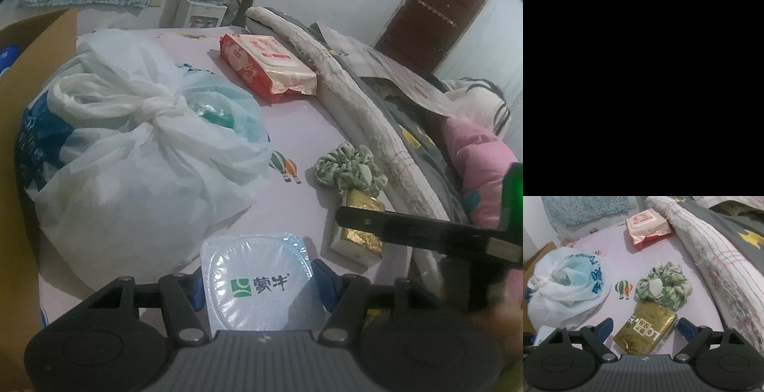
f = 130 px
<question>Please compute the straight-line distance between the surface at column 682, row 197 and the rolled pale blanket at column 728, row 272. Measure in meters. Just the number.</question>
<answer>0.413</answer>
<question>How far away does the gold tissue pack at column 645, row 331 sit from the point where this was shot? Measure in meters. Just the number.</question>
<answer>0.144</answer>
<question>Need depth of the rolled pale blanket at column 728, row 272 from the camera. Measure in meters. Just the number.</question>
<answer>0.153</answer>
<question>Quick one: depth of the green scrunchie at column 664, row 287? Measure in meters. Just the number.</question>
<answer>0.164</answer>
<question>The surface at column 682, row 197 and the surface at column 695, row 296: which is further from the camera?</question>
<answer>surface at column 682, row 197</answer>
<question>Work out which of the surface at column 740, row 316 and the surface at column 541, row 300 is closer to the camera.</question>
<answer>surface at column 740, row 316</answer>
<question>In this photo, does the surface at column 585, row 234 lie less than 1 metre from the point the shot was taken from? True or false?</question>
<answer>False.</answer>
